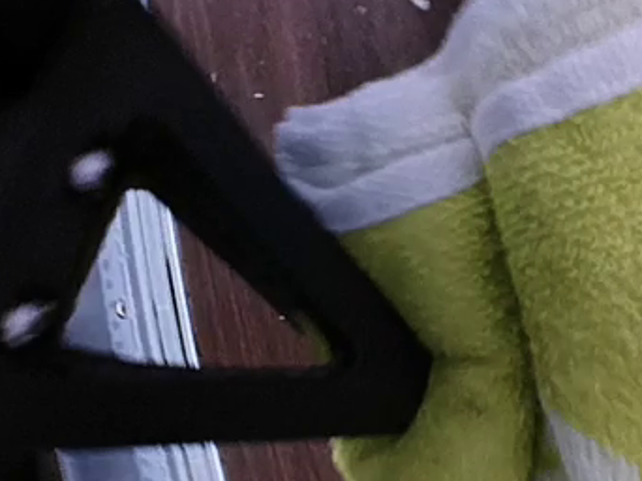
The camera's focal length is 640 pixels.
Input: Next, the distance between the surface at (x=205, y=453) and the surface at (x=214, y=151). Measure in cm.
Output: 21.2 cm
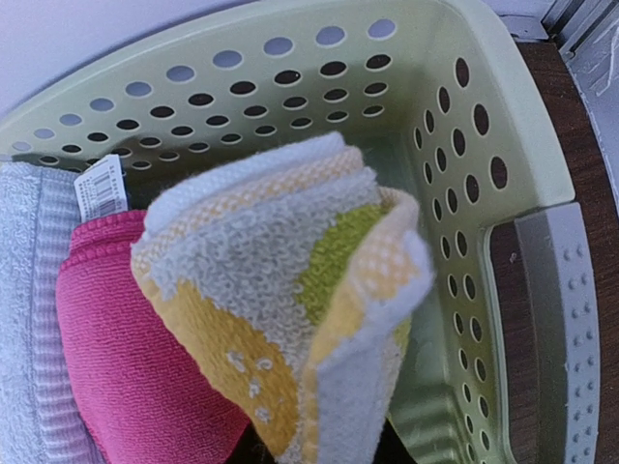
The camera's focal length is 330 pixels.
Input: Next, the distance between the surface at (x=468, y=43) and the surface at (x=515, y=69). Measure in cm.
Output: 1.4 cm
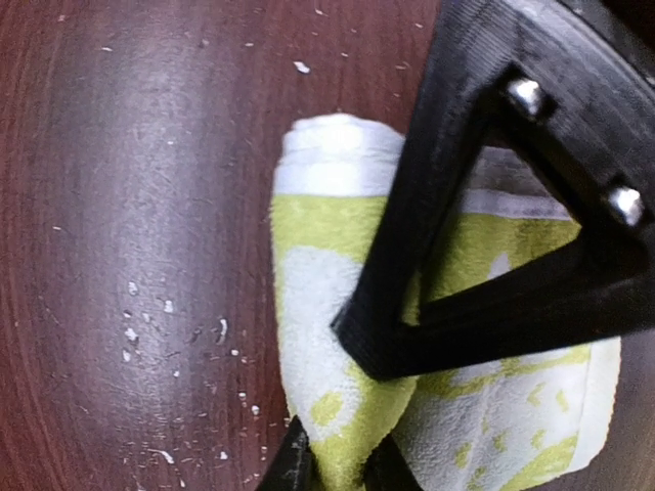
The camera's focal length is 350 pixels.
Input: Next, the distance between the surface at (x=293, y=117) and the surface at (x=552, y=375). Measure in cm.
Output: 12.8 cm
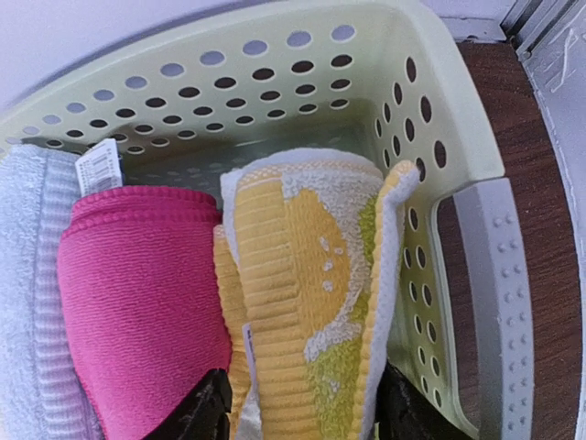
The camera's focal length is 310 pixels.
Input: Next, the distance between the surface at (x=41, y=339) and the surface at (x=87, y=240). Measure in cm.
Output: 5.0 cm
